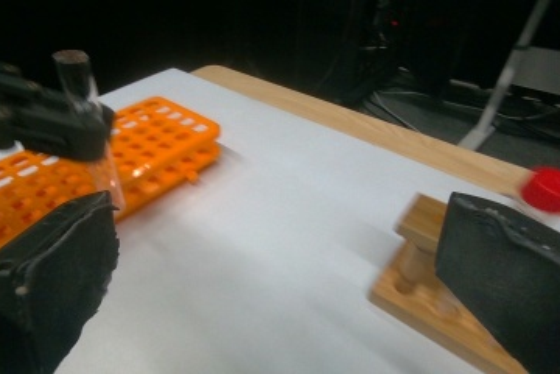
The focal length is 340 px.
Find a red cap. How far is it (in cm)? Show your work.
Pixel: (546, 189)
Edges: (546, 167), (546, 211)
Size in the image = 211 - 167 = 44 px
Actual size ~ 2.0 cm
Distance = focal length * actual size / size in the image = 340 * 2.0 / 44 = 15.5 cm
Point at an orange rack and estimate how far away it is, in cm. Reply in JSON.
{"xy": [164, 147], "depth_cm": 34.5}
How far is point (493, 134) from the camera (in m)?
1.491
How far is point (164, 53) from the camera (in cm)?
134.1
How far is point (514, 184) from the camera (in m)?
0.370
